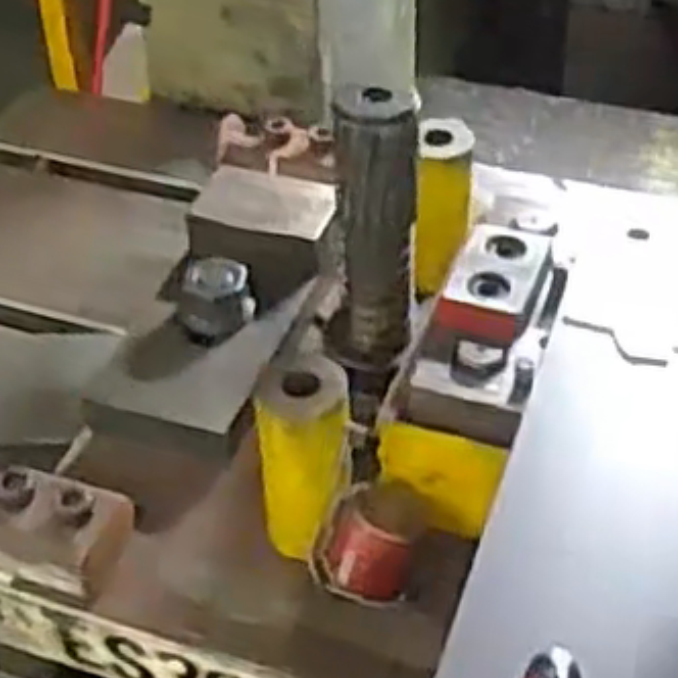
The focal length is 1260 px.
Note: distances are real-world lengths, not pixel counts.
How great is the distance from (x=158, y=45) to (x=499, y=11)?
3.009 ft

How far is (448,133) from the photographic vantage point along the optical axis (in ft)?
2.25

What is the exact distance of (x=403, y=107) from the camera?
0.55 metres

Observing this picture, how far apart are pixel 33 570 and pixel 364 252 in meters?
0.21

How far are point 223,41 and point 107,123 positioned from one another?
136 millimetres

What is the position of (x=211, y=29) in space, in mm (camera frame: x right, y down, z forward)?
(-112, -271, 1089)

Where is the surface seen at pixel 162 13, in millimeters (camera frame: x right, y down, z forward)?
(-156, -286, 1090)

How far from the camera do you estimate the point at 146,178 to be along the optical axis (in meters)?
1.05

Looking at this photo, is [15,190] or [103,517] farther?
[15,190]

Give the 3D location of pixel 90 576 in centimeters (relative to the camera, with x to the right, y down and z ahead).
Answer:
(-11.1, 10.7, 57.1)

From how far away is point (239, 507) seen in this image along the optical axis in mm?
609

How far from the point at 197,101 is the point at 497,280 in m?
0.60

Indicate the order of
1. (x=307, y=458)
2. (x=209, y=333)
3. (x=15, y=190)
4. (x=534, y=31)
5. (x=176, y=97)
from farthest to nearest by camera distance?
(x=534, y=31)
(x=176, y=97)
(x=15, y=190)
(x=209, y=333)
(x=307, y=458)

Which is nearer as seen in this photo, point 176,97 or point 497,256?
point 497,256

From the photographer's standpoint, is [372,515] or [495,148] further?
[495,148]

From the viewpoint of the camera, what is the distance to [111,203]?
3.294 feet

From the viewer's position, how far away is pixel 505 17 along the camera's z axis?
191.2 centimetres

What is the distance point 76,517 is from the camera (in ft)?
1.81

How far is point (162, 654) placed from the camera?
0.57m

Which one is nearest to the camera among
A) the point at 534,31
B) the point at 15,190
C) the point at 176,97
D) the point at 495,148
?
the point at 15,190

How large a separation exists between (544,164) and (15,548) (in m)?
0.90

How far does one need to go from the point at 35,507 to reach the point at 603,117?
42.04 inches

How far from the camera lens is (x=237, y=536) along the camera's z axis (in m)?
0.60
